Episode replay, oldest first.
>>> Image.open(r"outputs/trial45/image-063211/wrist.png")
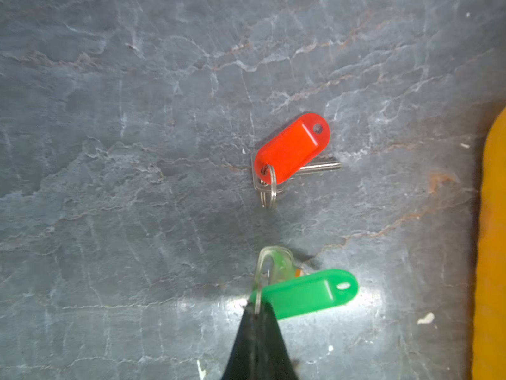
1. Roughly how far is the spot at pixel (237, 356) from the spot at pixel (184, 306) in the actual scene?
0.074 meters or so.
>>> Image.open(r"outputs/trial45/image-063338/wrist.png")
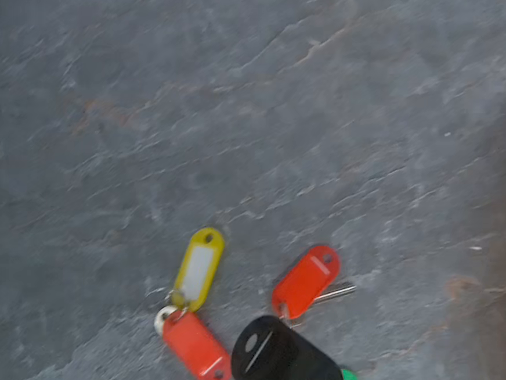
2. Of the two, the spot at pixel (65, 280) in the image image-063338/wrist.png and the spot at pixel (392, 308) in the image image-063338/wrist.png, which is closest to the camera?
That would be the spot at pixel (392, 308) in the image image-063338/wrist.png.
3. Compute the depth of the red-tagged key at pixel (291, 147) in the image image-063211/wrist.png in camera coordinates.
It's about 0.120 meters away.
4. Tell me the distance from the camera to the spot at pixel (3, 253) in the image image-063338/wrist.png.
0.265 meters or so.
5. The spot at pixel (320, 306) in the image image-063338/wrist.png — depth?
About 0.227 meters from the camera.
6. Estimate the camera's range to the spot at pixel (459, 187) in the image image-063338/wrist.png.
0.233 meters or so.
